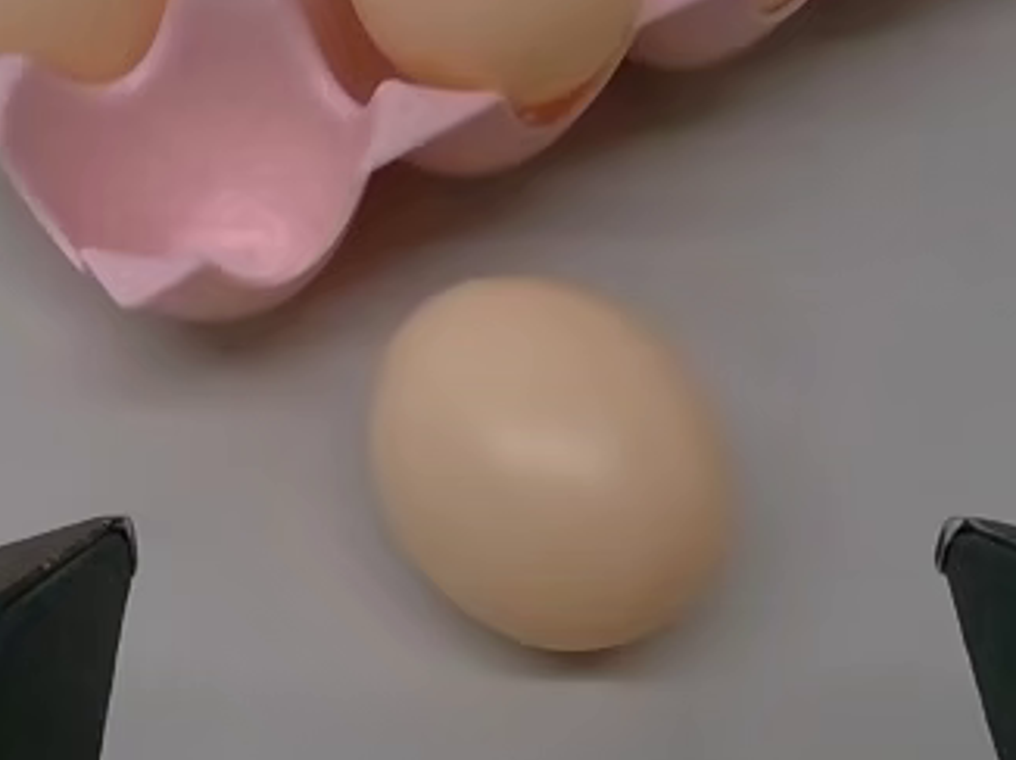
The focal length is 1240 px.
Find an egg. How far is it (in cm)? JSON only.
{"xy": [553, 459], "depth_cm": 13.3}
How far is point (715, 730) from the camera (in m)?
0.144
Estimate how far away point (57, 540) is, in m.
0.096
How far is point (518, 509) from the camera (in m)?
0.134
